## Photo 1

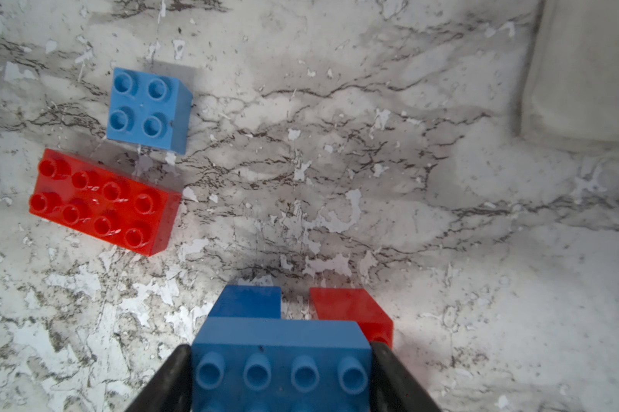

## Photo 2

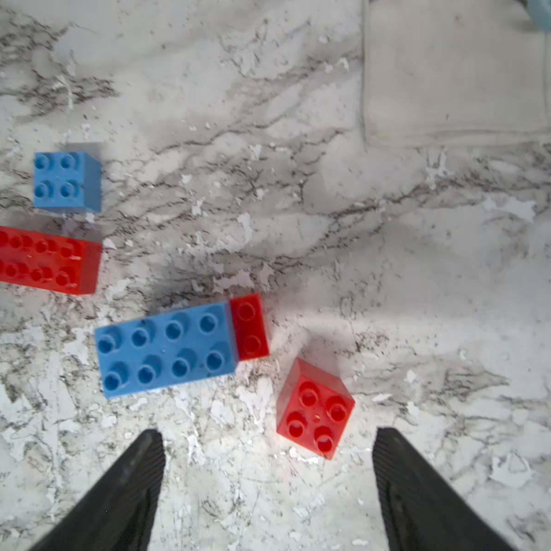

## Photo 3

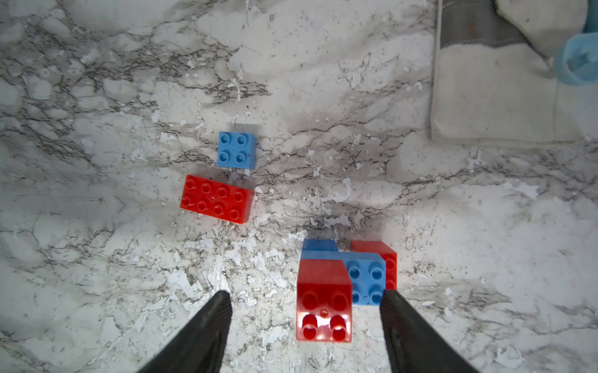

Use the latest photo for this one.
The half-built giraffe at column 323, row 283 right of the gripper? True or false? true
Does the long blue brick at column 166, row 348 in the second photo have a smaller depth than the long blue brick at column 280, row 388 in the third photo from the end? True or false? false
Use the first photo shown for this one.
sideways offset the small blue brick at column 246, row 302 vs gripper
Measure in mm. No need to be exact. left: 14 millimeters
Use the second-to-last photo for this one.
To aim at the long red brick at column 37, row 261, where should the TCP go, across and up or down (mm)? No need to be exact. left: 139 millimeters, up: 10 millimeters
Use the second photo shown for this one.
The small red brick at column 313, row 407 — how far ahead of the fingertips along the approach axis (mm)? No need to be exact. 50 millimeters
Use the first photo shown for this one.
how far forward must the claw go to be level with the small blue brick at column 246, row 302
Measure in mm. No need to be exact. 31 millimeters
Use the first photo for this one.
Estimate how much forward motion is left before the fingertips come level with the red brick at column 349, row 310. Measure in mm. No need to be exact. 28 millimeters
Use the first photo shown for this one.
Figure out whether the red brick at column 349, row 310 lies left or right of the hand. right
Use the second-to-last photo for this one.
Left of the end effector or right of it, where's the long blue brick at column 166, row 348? left
